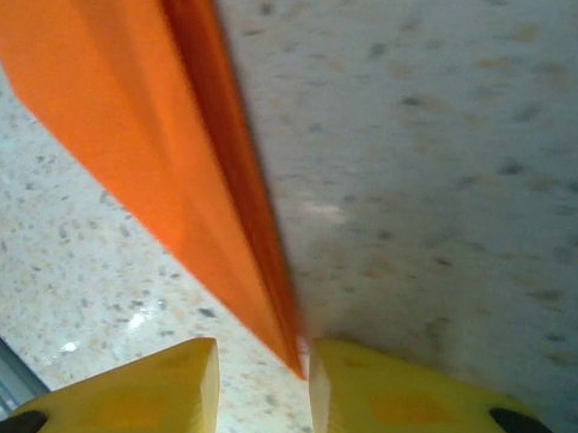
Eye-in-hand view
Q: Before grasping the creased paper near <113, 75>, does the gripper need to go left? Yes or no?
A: Yes
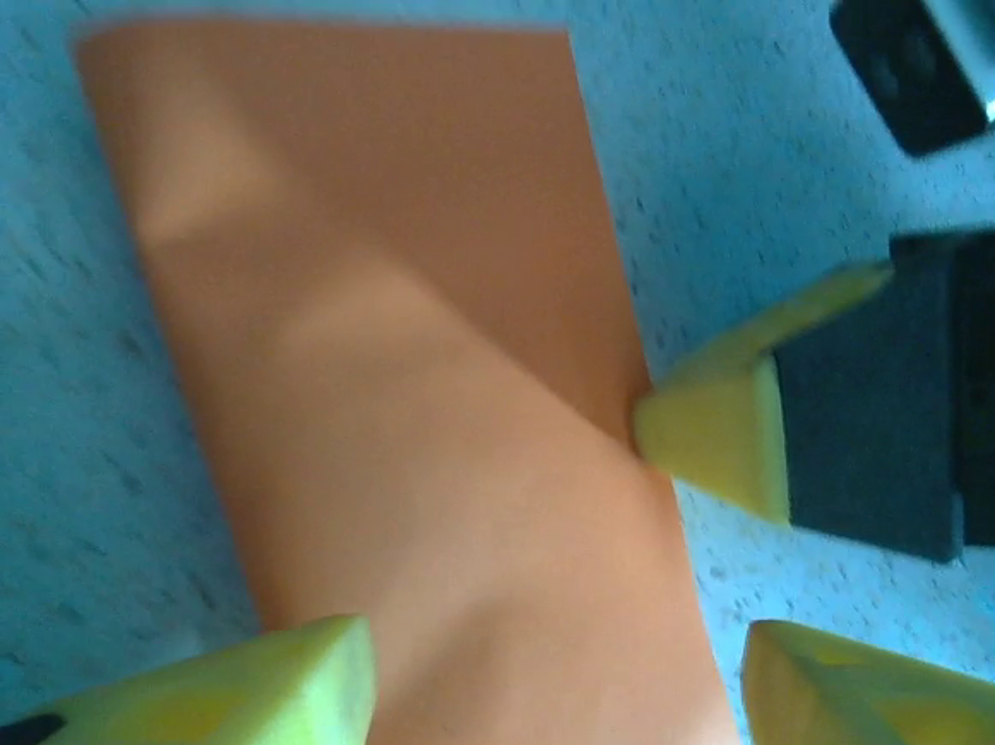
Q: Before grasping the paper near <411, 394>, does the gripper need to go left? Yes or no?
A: Yes
